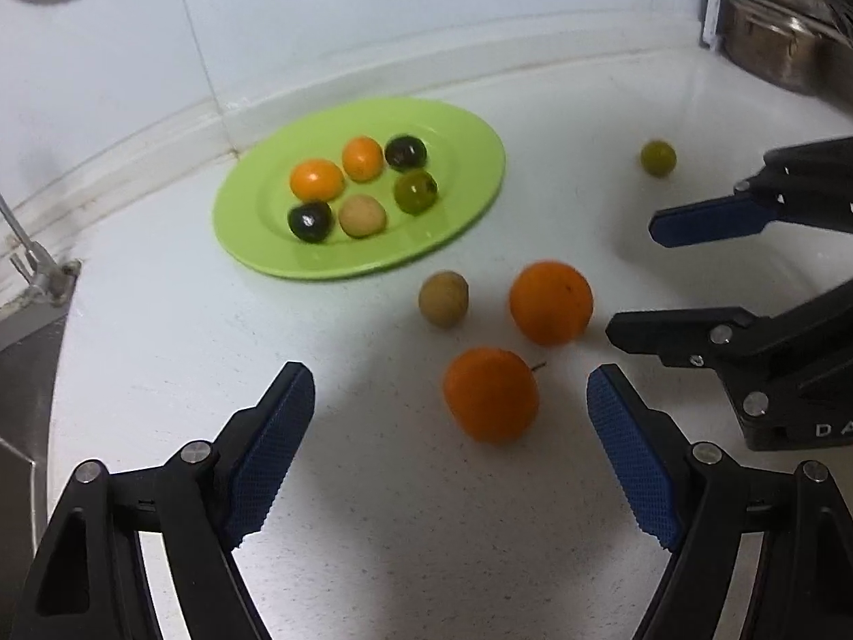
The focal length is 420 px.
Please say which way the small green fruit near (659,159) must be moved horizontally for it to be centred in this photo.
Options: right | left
left
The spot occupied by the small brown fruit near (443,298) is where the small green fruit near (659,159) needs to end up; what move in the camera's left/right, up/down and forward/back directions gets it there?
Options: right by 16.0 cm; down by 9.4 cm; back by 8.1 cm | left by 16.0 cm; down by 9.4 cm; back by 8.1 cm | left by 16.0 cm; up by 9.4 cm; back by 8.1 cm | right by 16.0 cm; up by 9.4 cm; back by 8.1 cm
left by 16.0 cm; down by 9.4 cm; back by 8.1 cm
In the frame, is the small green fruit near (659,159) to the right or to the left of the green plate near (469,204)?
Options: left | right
right
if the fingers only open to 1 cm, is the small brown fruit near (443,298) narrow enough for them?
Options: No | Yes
No
